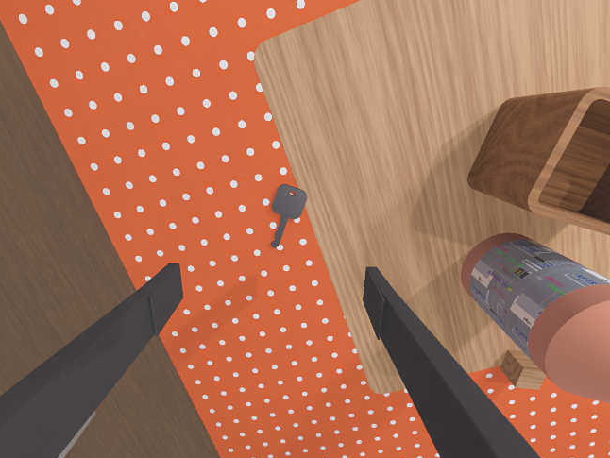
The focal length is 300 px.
The camera sees the spot at pixel column 191, row 54 at a depth of 20.6 centimetres.
Measured in 3D, the distance from the bottle at column 560, row 316 to the key at column 287, row 208 is 17.9 centimetres.
Measured from the camera, the closer of the key at column 287, row 208 and the spot at pixel column 183, row 366 is the key at column 287, row 208.
The block at column 521, row 370 has a depth from the camera of 26.6 centimetres.
The estimated depth of the bin at column 584, row 167 from the camera is 22.7 centimetres.
